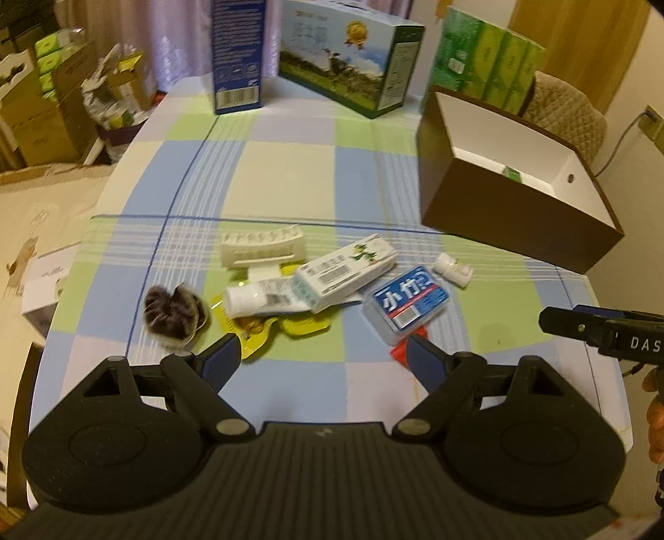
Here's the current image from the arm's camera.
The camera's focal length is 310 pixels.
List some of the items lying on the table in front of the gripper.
Small boxes, white bottles, scrunchie, blue-labelled container
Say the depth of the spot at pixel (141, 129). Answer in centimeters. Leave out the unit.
46.3
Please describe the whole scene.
A black two-fingered gripper is held over a table covered with a pastel checked cloth. Small packages, bottles and a dark, fuzzy hair tie lie in the middle, with larger boxes around the back. A curtain and some cluttered boxes can be seen behind the table.
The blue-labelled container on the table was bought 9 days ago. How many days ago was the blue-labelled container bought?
It was bought 9 days ago.
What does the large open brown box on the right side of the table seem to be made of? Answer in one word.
Cardboard
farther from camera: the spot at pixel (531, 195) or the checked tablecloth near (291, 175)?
checked tablecloth near (291, 175)
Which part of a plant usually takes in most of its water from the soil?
The roots
